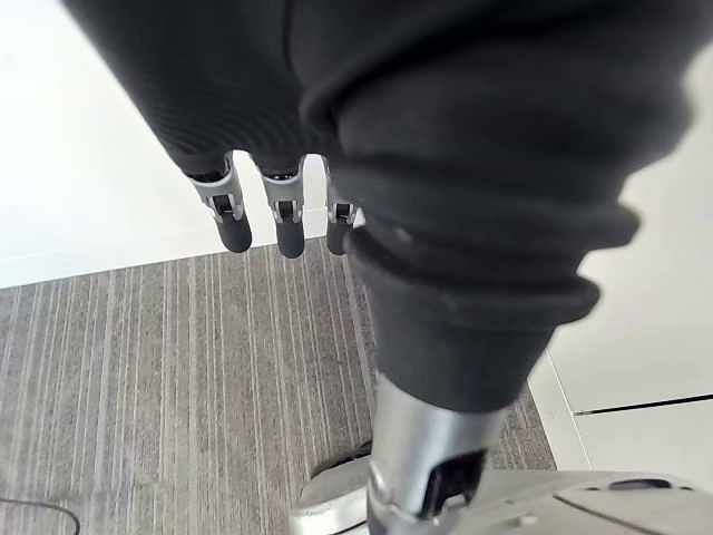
floor in view:
Yes
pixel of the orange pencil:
No orange pencil in view
